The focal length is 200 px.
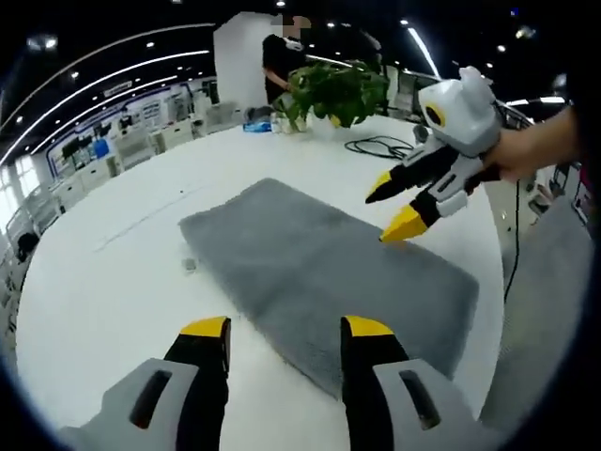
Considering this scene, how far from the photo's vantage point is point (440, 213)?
0.149m

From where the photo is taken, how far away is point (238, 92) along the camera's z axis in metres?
2.606

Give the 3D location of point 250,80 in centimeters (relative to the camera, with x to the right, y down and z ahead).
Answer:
(-68.5, -226.0, 237.1)

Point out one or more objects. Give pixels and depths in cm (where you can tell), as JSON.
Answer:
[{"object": "black cable", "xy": [379, 146]}, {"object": "grey towel", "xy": [324, 258], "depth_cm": 22.6}, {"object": "small scrap", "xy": [190, 265], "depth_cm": 22.2}, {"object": "potted green plant", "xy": [332, 91], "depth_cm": 50.4}, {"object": "round white table", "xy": [113, 281]}]

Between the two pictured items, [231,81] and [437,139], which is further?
[231,81]

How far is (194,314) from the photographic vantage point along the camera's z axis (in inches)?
6.74

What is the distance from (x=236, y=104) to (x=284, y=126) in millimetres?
2305

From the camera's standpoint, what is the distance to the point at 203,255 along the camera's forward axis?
0.230 m

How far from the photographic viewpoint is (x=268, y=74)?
1216 mm

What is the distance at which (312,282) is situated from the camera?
0.201 meters

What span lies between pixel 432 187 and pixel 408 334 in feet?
0.462

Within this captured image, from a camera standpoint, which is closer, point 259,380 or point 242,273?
point 259,380

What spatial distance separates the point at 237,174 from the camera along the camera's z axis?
16.90 inches

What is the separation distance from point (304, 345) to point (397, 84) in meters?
6.562

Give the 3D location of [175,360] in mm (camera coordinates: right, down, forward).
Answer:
(-49, 54, 57)

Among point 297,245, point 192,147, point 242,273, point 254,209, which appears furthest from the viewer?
point 192,147

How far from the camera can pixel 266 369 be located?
0.132 m

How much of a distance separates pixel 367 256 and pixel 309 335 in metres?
0.115
